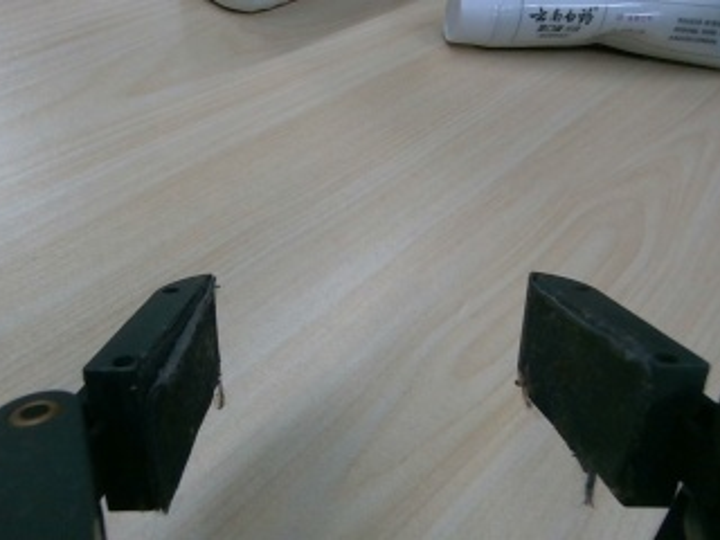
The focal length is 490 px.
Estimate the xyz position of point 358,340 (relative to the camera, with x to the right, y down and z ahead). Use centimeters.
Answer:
(-0.1, 2.3, 15.7)

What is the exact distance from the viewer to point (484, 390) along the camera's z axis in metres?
0.155

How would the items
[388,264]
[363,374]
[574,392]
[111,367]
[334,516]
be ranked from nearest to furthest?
[111,367]
[574,392]
[334,516]
[363,374]
[388,264]

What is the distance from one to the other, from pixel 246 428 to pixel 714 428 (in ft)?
0.350

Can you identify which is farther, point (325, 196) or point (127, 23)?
point (127, 23)

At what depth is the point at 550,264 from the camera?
7.52 inches

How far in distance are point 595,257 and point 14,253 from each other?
21.0cm

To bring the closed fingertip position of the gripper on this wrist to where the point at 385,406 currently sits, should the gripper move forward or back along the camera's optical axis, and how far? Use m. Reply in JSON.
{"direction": "forward", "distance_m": 0.032}

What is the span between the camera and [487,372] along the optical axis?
159 mm

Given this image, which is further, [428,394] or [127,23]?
[127,23]

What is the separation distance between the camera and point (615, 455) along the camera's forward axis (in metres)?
0.074

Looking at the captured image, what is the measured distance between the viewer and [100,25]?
231mm

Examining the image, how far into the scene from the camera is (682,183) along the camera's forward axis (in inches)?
9.29

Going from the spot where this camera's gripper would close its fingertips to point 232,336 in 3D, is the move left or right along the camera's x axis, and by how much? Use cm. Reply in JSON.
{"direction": "left", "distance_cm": 4.3}

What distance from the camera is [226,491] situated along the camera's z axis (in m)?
0.124

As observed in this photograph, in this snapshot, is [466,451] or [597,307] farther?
[466,451]

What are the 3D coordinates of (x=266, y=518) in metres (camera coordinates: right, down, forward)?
(-0.024, 0.063, 0.123)

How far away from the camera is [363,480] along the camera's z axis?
132mm

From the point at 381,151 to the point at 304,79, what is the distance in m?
0.058

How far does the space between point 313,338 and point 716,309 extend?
15.6 centimetres

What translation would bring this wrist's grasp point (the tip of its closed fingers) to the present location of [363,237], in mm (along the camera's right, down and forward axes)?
(-2, -20, 69)

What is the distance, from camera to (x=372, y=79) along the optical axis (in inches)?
9.55

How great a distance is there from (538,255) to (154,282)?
0.141m

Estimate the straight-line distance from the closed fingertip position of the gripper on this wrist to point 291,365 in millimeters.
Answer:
47

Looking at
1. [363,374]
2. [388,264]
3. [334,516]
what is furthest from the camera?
[388,264]

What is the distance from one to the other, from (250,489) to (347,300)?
66mm

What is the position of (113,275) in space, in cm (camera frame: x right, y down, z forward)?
(-8.0, 0.2, 15.4)
